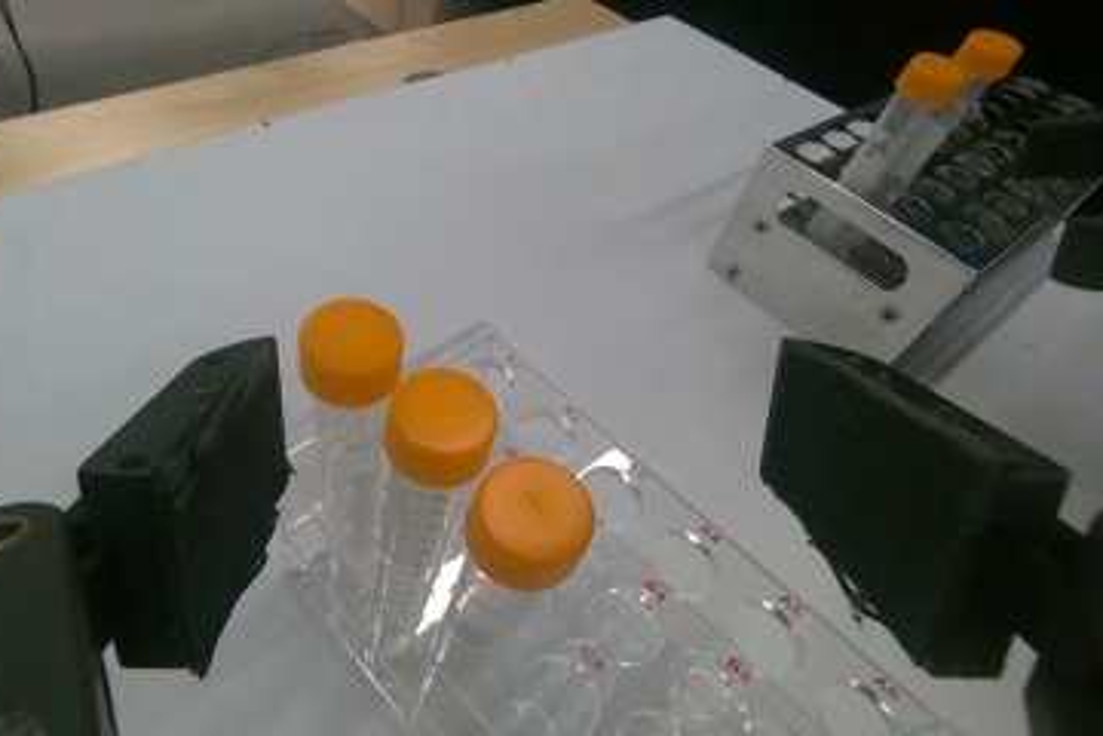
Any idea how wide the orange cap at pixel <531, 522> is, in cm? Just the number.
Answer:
2.0
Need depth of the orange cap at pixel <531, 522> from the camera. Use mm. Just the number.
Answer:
110
